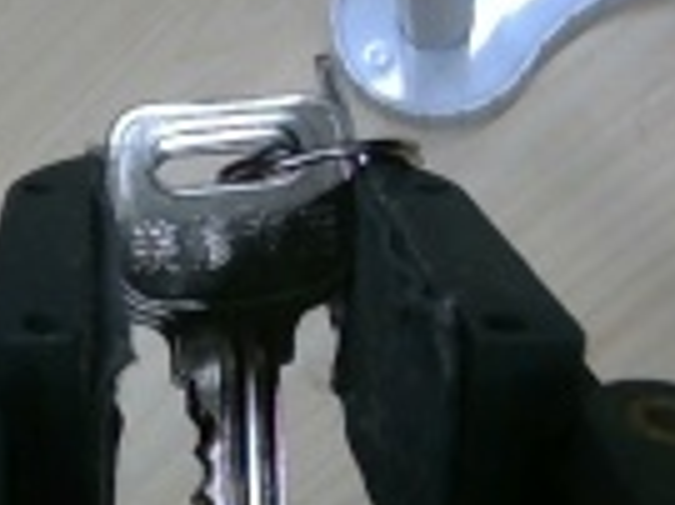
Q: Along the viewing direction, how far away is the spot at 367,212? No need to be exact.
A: It's roughly 4in from the lens.
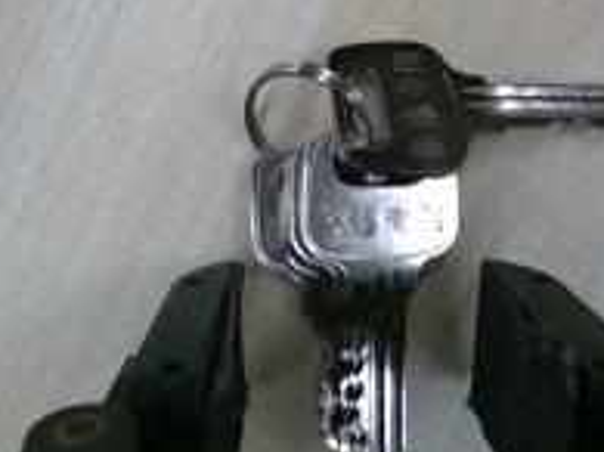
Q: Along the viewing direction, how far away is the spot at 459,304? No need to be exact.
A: It's roughly 4in from the lens.
